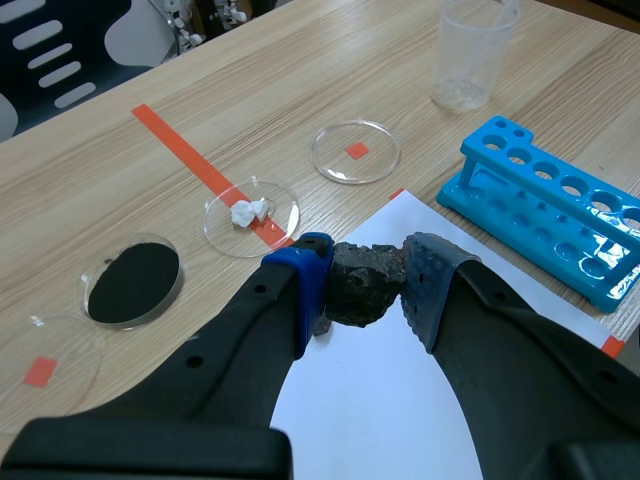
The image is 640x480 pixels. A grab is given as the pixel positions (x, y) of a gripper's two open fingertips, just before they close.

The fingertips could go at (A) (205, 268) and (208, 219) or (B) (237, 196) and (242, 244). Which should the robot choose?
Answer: B

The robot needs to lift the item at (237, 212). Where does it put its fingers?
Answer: [[251, 199], [251, 237]]

